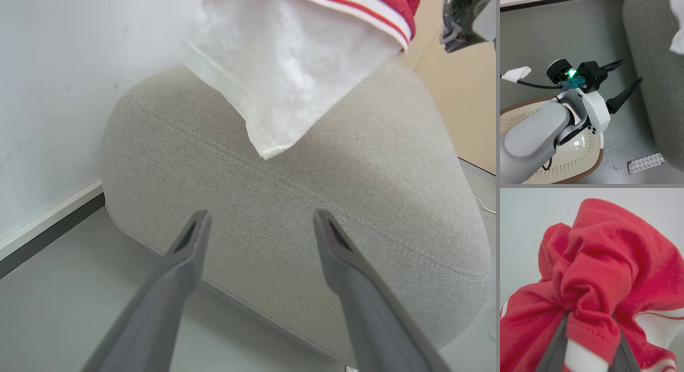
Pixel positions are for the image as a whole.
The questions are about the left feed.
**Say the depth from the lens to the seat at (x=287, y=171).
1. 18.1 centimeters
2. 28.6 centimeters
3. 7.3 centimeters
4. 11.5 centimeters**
2.

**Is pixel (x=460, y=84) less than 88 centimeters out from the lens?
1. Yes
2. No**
2.

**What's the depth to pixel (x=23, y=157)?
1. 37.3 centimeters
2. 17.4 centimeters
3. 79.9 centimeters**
1.

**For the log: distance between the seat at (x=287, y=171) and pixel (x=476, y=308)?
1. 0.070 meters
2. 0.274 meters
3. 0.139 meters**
2.

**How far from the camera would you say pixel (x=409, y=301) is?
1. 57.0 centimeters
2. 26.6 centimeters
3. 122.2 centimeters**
2.

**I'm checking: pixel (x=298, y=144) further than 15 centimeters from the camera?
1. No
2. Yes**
2.

